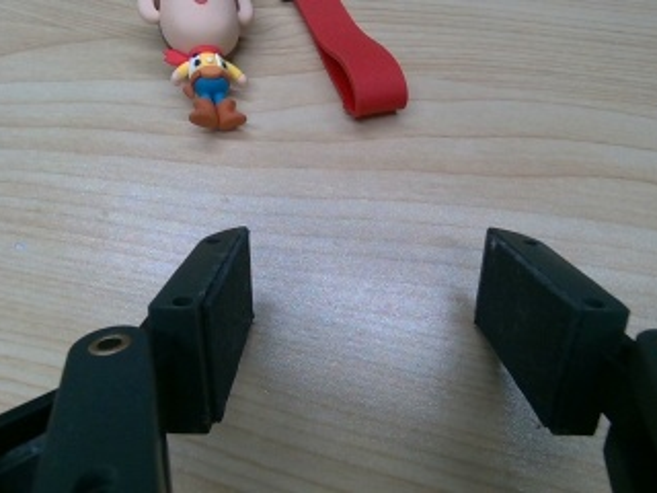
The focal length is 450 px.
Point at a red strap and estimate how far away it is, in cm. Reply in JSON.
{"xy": [362, 66], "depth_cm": 13.3}
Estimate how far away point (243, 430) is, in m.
0.10
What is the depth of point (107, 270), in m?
0.12
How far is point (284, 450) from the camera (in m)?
0.10
